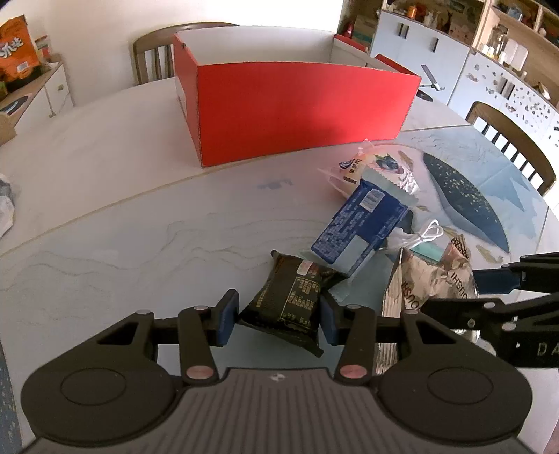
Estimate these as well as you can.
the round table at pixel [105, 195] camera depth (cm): 21.9
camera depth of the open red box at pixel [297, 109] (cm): 23.7
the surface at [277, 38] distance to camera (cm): 34.0
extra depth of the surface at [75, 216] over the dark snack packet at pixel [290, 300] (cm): 6.6
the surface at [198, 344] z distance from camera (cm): 7.3
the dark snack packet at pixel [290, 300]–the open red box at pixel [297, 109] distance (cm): 18.8
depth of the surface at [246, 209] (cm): 22.7
